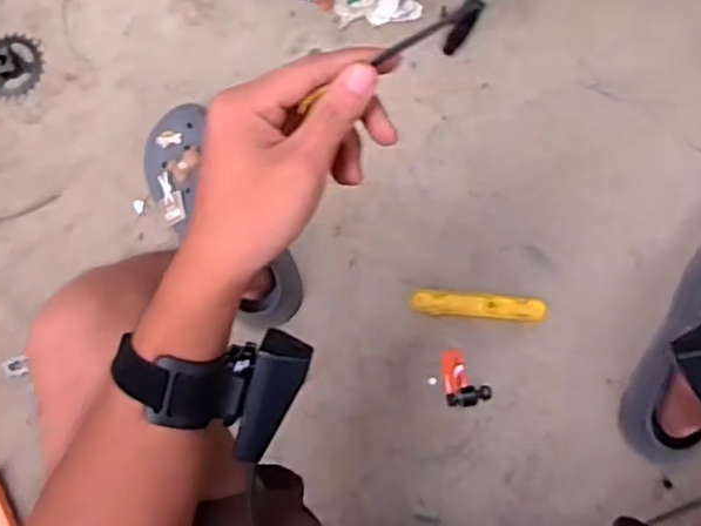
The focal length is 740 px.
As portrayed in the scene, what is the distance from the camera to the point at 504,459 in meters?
0.838

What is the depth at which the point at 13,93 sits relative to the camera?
36.45 inches

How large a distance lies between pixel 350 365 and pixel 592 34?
1.562 ft

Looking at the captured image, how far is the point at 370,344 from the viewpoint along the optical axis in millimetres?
873

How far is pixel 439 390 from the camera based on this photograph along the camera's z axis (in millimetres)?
850

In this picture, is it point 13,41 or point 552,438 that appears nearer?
point 552,438

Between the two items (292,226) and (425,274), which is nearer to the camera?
(292,226)

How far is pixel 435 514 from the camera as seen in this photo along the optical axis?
837 mm

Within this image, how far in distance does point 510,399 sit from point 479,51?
41.3 cm

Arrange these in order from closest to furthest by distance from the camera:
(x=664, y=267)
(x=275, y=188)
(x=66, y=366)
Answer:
(x=275, y=188) → (x=66, y=366) → (x=664, y=267)

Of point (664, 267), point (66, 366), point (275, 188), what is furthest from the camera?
point (664, 267)

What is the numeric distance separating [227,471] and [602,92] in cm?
65.9

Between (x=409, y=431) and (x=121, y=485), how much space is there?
1.697 ft

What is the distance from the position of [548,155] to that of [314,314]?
1.087ft

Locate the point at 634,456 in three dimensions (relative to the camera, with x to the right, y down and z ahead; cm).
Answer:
(30.6, 20.9, 82.0)

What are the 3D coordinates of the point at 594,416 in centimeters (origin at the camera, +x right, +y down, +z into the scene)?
(26.6, 16.8, 82.7)

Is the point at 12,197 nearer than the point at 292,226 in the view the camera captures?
No

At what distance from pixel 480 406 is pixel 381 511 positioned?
0.164 m

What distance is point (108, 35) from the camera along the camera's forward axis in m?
0.926

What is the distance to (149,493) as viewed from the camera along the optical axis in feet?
1.242

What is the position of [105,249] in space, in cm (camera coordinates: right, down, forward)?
(-30.9, -1.7, 91.6)

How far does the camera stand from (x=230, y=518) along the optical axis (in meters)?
0.446

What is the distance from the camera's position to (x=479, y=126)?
0.900m
